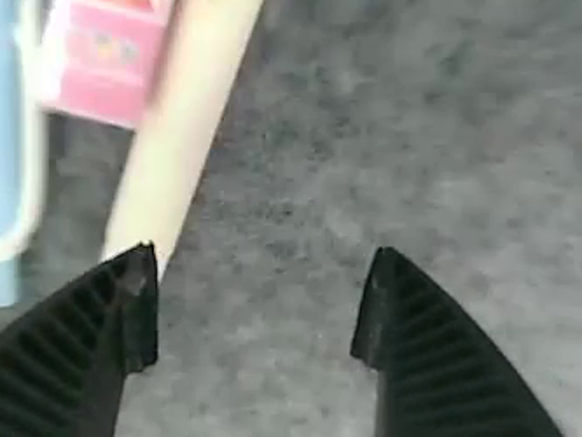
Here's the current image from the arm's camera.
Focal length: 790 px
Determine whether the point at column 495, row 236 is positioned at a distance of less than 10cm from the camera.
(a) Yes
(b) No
b
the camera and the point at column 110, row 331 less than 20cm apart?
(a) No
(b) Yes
b
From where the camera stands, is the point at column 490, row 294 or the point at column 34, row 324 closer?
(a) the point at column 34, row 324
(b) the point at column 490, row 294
a
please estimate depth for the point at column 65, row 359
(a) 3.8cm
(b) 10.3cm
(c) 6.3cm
b
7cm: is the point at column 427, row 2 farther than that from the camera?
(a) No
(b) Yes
b
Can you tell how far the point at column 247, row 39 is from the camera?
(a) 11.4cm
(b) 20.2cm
a
